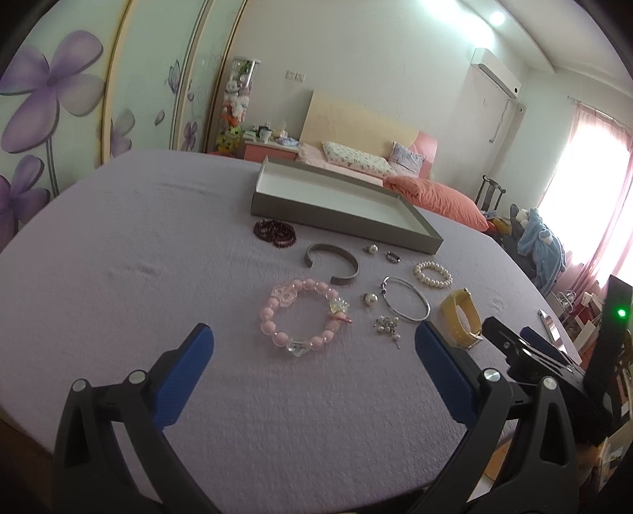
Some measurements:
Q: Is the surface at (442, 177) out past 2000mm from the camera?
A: yes
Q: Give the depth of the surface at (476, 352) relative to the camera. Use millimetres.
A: Somewhere near 237mm.
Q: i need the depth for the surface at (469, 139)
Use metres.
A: Estimated at 2.326m.
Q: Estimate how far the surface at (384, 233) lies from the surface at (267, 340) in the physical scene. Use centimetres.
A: I get 25.5cm.
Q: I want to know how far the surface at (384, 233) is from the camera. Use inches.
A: Its depth is about 14.4in.
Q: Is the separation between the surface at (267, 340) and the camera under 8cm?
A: no
